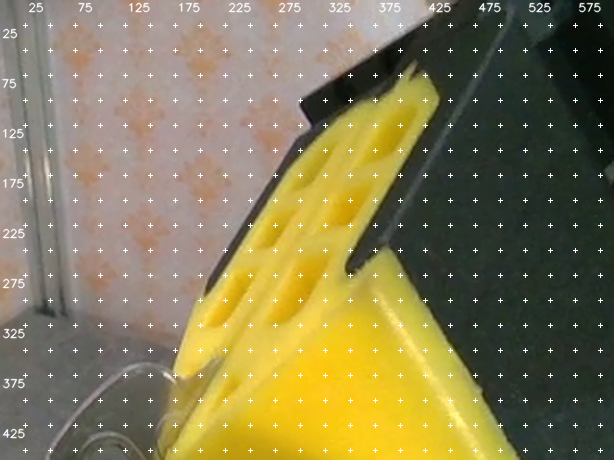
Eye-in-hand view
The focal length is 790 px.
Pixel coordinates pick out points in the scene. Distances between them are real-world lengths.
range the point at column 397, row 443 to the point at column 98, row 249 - 81.1 cm
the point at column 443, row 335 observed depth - 8.5 cm
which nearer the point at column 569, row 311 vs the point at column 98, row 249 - the point at column 569, row 311
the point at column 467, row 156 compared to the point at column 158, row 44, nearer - the point at column 467, row 156
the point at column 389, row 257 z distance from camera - 8.3 cm
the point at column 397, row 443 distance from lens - 8.5 cm
